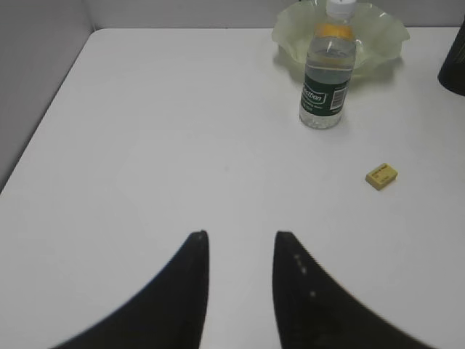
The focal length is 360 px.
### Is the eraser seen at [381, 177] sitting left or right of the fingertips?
right

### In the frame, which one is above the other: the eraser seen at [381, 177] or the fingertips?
the eraser seen at [381, 177]

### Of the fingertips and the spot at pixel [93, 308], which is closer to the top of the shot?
the fingertips

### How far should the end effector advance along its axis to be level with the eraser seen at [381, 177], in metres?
0.294

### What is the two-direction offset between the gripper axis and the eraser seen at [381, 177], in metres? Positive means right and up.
(0.174, -0.098)

